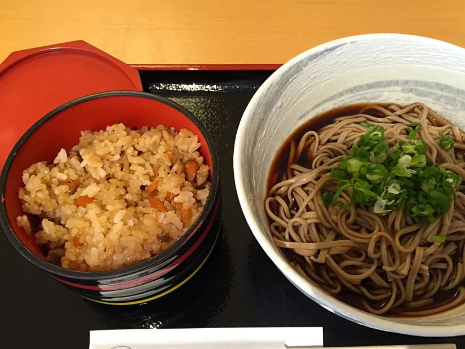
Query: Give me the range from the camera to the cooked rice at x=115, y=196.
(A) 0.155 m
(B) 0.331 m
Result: B
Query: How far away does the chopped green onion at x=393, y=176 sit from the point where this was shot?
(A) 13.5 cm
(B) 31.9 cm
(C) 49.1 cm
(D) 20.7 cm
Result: B
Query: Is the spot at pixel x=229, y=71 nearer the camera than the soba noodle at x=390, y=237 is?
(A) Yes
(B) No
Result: B
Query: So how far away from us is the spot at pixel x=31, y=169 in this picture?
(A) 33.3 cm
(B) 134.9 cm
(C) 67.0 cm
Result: A
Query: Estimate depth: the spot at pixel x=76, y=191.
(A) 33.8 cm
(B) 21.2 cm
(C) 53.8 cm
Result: A
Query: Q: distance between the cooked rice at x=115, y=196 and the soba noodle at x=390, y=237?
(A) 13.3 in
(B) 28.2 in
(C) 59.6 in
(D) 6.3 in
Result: D
